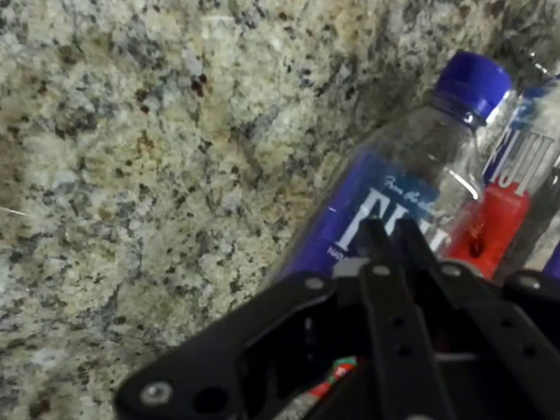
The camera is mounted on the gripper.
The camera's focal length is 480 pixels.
Is pixel (x=205, y=249) nearer than 60 cm to the camera or not?
Yes

depth of pixel (x=36, y=365)
Give it in centimetres.
From the lens, pixel (x=36, y=365) is about 23.3 cm away.

Pixel (x=379, y=17) — depth? Give it in centimetres.
Judging by eye, pixel (x=379, y=17) is 23.3 cm from the camera.

Can you tell how far pixel (x=133, y=119) is from the camera? Give it in centimetres.
Looking through the camera, pixel (x=133, y=119) is about 23.8 cm away.

From where this photo was taken, how far away is pixel (x=125, y=137)? Give it in centimetres.
Along the camera's viewing axis, pixel (x=125, y=137) is 24.0 cm out.

If you stretched a string from pixel (x=38, y=270) straight to pixel (x=205, y=249), how long would it be? Give it in centimetres.
Pixel (x=205, y=249) lies at a distance from pixel (x=38, y=270) of about 8.6 cm.

